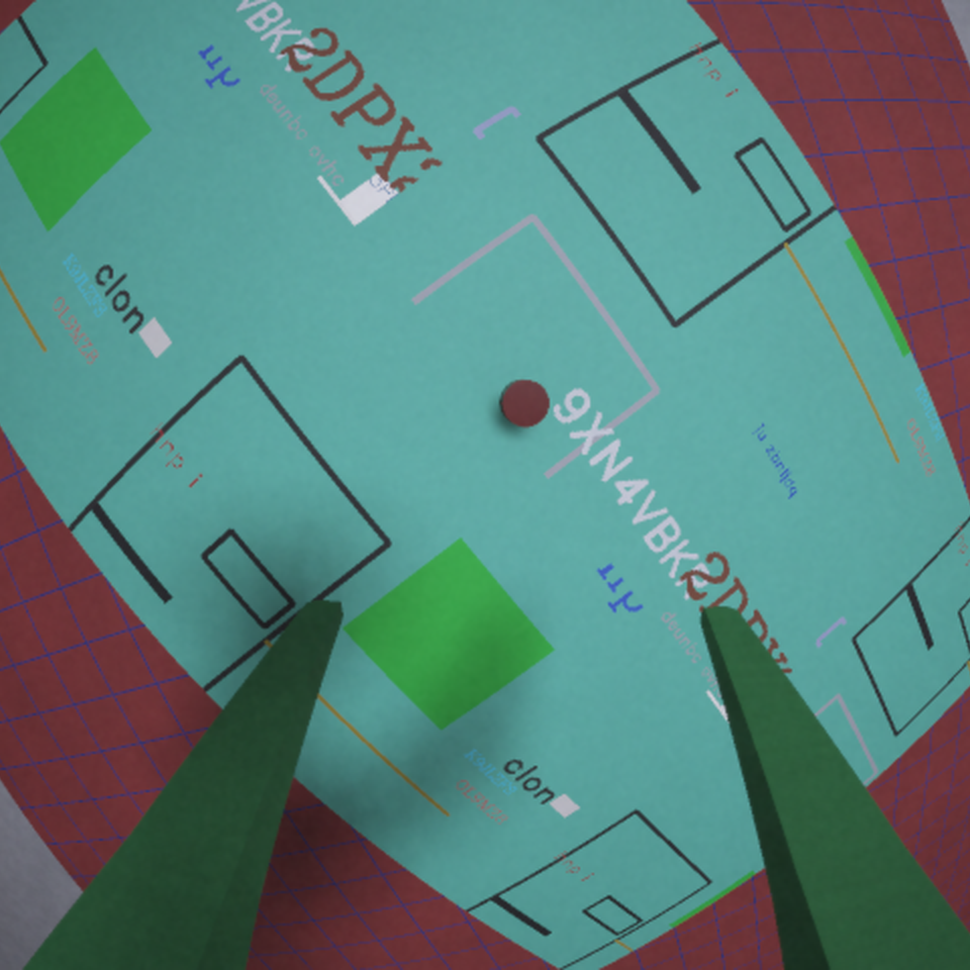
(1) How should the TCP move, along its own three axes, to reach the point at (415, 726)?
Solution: 4.7 centimeters left, 13.2 centimeters down and 7.4 centimeters forward in the hand's frame.
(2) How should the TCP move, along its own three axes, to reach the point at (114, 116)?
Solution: 17.4 centimeters left, 13.0 centimeters up and 13.9 centimeters forward in the hand's frame.
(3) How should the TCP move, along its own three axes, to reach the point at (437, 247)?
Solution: 3.3 centimeters left, 5.6 centimeters up and 13.7 centimeters forward in the hand's frame.
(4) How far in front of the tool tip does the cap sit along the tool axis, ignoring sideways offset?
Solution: About 11.3 centimeters along the axis.
